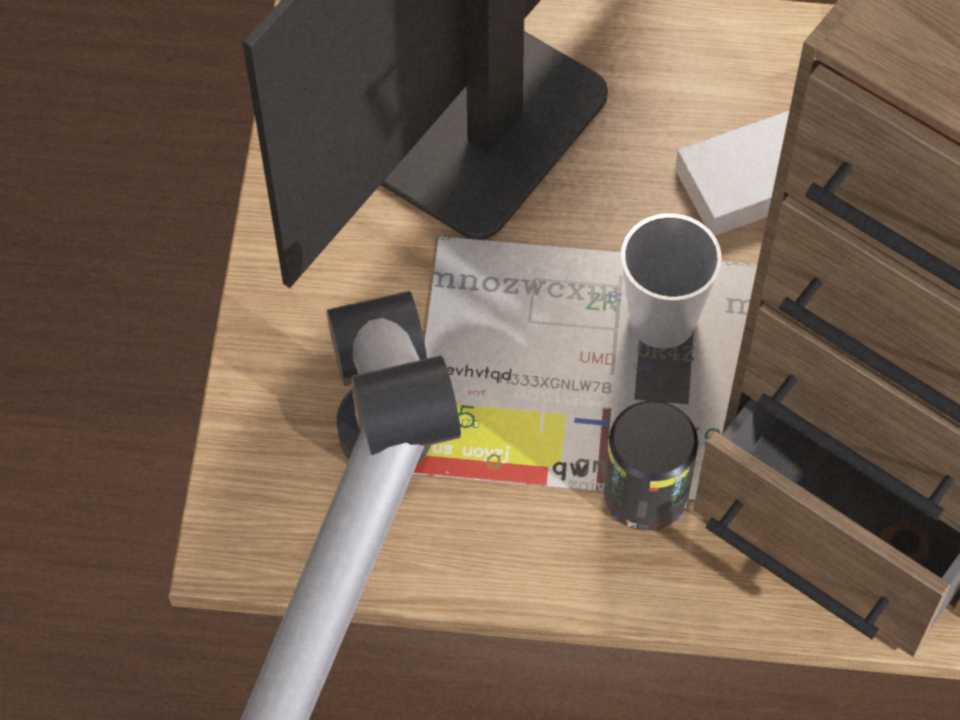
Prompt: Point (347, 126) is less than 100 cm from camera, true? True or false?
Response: False.

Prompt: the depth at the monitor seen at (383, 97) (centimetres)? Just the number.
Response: 187

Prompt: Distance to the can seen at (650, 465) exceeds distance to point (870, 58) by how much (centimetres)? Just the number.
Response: 42

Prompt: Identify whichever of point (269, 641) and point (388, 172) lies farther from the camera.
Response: point (269, 641)

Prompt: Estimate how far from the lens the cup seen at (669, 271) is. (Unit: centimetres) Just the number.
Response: 200

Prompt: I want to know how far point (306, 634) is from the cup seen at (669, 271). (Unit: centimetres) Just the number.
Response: 53

